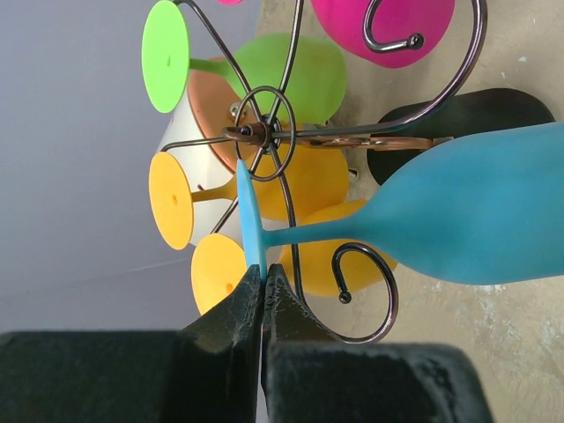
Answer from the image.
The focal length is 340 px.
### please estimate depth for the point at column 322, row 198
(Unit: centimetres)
Approximately 31.8 centimetres.

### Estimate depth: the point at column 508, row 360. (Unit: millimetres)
About 417 millimetres.

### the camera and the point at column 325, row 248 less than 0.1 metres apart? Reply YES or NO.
NO

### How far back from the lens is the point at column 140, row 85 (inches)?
Its depth is about 23.1 inches.

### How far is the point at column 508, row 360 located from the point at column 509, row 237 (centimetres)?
That's roughly 37.3 centimetres.

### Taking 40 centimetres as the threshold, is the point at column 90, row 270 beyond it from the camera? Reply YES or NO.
YES

